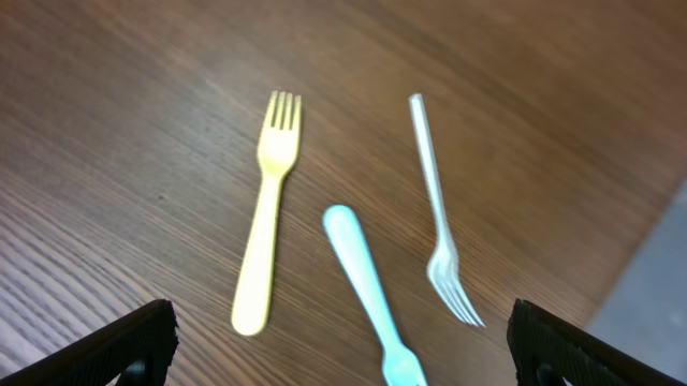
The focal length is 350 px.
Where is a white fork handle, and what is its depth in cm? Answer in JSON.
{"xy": [339, 220], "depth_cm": 23.8}
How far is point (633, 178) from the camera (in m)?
0.279
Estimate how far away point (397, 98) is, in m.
0.257
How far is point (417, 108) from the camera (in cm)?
25.9
